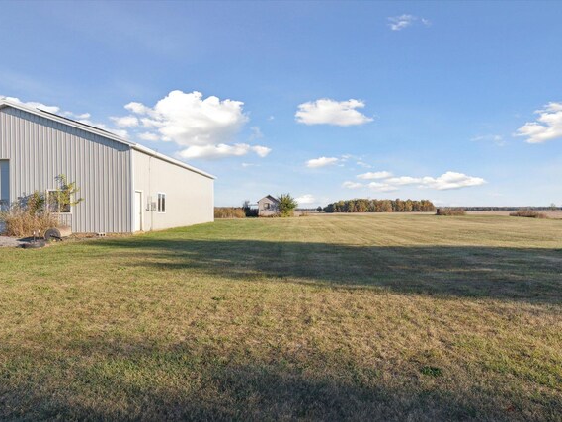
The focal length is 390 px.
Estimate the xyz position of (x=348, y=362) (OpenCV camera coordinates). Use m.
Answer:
(0.67, 1.50, 3.88)

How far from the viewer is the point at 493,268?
31.9 ft

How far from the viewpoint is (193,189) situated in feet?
110

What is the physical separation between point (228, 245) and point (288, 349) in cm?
1125

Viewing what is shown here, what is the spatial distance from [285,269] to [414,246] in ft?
24.4

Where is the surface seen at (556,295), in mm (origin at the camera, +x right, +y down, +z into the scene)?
(4780, 1475, 6651)

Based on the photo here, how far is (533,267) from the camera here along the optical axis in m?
9.74

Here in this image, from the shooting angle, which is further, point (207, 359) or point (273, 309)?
point (273, 309)

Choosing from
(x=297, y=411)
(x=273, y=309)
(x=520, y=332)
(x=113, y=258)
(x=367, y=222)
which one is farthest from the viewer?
(x=367, y=222)

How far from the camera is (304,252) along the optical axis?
43.6 feet

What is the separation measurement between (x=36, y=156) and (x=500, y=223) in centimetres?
3766

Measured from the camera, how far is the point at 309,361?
12.9 ft

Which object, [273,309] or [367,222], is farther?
[367,222]

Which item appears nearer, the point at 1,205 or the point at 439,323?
the point at 439,323

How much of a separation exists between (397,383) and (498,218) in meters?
55.5

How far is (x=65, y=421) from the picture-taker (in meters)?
2.90

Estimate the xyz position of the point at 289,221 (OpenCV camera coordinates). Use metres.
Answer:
(1.02, 1.23, 43.90)

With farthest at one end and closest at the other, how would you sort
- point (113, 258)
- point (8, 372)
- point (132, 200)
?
1. point (132, 200)
2. point (113, 258)
3. point (8, 372)

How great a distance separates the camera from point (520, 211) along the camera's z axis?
60882 mm

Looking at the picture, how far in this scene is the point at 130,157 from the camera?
19.2 meters

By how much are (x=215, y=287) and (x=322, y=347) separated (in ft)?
11.8

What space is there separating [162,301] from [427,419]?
4.56 m

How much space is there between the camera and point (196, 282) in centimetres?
796
